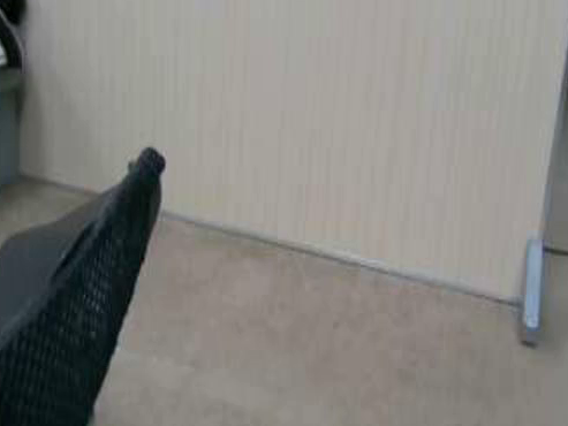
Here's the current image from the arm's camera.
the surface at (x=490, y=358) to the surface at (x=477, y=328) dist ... 8 centimeters
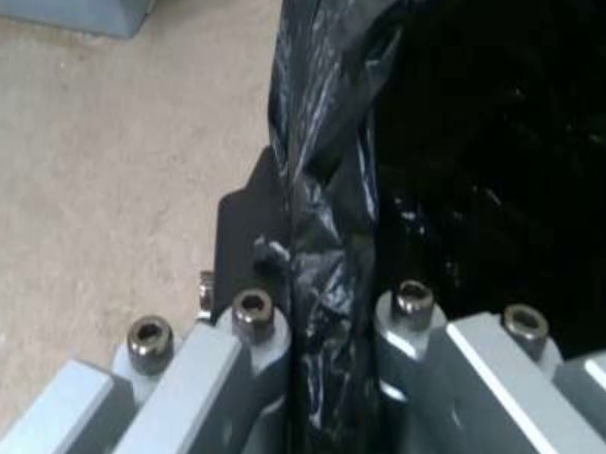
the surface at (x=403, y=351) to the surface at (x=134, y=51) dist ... 69 centimeters
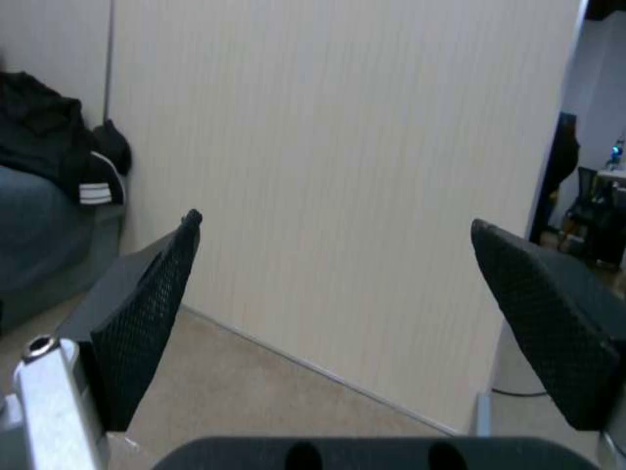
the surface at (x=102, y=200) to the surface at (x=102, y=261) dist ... 19 centimeters
